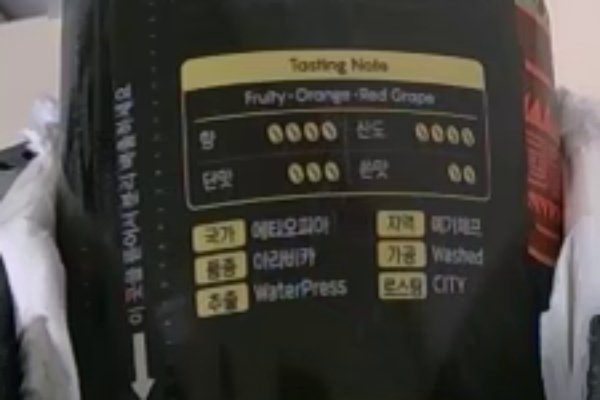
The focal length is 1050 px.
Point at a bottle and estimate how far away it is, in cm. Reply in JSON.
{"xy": [297, 14], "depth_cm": 9.9}
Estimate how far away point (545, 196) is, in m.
0.105
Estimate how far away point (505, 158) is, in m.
0.102
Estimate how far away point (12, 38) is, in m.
0.491
